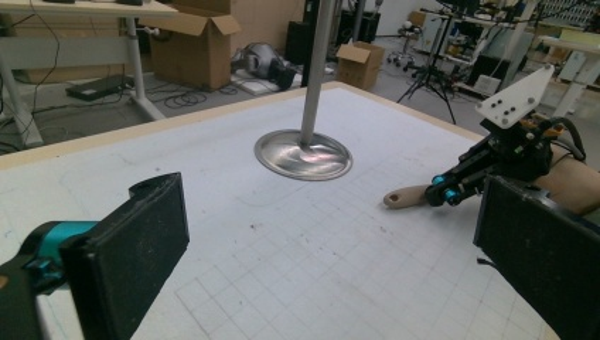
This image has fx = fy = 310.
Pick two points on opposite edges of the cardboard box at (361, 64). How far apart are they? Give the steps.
True span ≈ 41.4 cm
Edges: (338, 57), (378, 70)
Apparent span = √((378 − 338)² + (70 − 57)²) = 42 px
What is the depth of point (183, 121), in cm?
50.7
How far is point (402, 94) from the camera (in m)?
2.990
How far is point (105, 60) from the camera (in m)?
1.729
